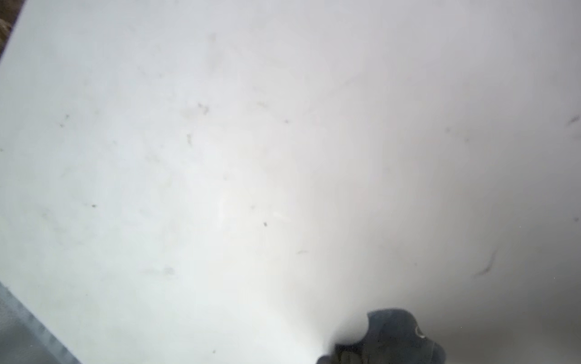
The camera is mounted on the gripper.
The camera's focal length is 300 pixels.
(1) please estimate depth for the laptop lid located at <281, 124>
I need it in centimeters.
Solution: 8.9
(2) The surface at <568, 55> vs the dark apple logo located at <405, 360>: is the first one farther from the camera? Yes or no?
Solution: no
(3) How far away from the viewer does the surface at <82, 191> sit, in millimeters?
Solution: 128
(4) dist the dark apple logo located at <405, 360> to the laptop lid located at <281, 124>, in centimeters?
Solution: 8.4
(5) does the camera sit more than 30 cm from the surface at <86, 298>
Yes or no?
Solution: no
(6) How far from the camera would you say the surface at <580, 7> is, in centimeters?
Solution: 6.0
